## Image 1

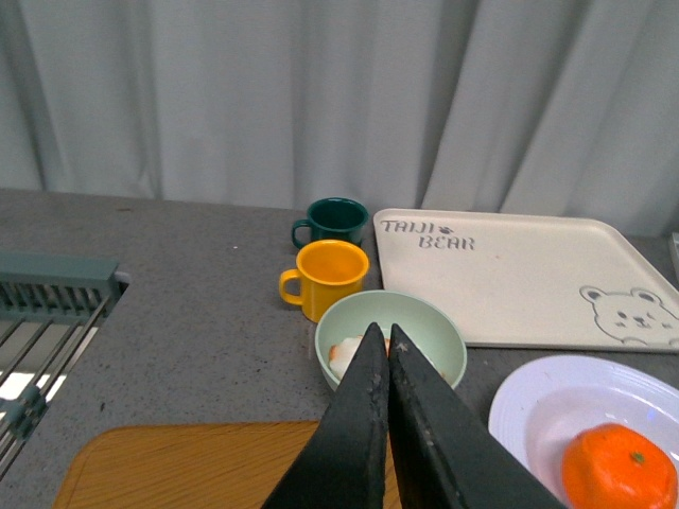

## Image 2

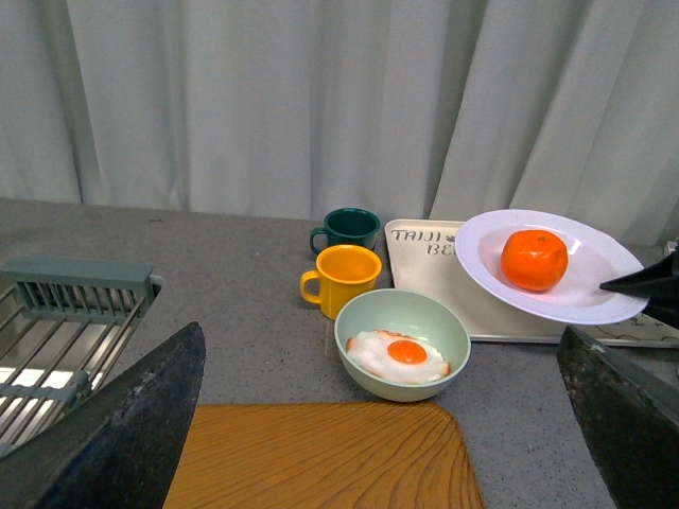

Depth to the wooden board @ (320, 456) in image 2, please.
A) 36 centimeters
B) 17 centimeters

A)

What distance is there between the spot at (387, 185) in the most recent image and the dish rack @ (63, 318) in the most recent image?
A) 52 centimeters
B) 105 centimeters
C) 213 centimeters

A)

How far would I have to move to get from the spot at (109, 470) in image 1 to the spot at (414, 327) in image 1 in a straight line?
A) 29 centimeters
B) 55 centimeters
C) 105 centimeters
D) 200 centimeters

A)

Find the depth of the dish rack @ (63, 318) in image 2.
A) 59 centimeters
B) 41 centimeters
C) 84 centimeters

A)

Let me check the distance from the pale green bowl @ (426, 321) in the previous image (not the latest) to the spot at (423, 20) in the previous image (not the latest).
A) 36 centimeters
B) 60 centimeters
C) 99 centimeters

A)

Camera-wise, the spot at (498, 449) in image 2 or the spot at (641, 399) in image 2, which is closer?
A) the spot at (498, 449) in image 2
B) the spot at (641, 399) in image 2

B)

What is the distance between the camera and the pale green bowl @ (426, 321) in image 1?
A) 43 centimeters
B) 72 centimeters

A)

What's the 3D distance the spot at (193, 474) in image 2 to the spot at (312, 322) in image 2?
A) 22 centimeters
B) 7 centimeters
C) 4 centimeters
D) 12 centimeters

A)

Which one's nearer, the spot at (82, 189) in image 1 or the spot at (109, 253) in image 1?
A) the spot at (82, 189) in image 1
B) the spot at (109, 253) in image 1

B)

